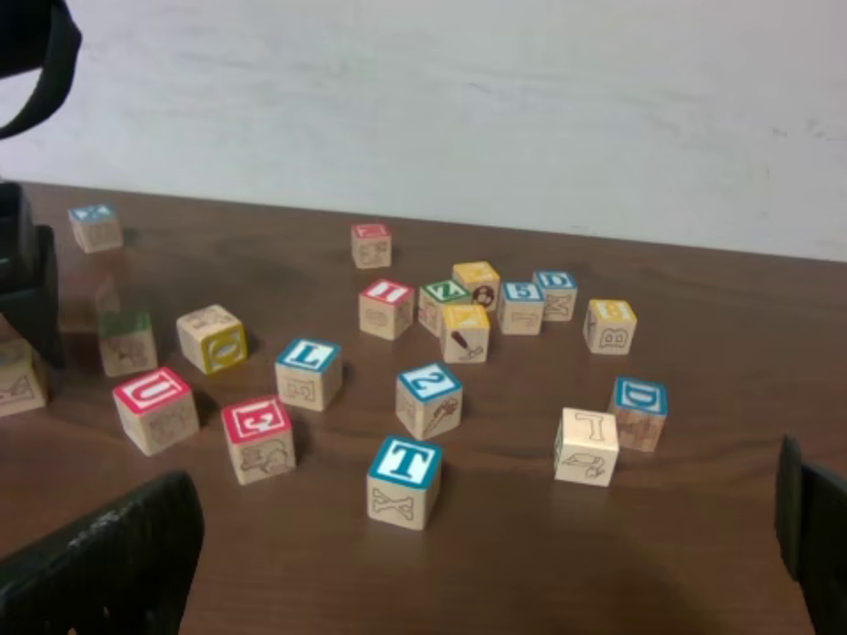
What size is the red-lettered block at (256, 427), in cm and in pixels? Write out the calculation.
Actual span ≈ 4.1 cm
Edges: (249, 400), (270, 475)
Apparent span = √((270 − 249)² + (475 − 400)²) = 78 px
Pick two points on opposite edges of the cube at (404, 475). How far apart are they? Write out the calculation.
Actual span ≈ 4.2 cm
Edges: (396, 524), (410, 439)
Apparent span = √((410 − 396)² + (524 − 439)²) = 86 px
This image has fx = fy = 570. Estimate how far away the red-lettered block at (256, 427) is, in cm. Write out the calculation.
Distance = focal length × actual span / apparent span = 570 × 4.1 / 78 = 30.0 cm
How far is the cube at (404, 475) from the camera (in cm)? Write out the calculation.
Distance = focal length × actual span / apparent span = 570 × 4.2 / 86 = 27.8 cm
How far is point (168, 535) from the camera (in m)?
0.083
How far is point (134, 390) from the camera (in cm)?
30.6
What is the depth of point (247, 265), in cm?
49.8
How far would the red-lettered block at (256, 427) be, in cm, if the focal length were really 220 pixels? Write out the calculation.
Distance = focal length × actual span / apparent span = 220 × 4.1 / 78 = 11.6 cm
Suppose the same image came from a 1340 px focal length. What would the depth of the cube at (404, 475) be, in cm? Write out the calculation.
Distance = focal length × actual span / apparent span = 1340 × 4.2 / 86 = 65.4 cm
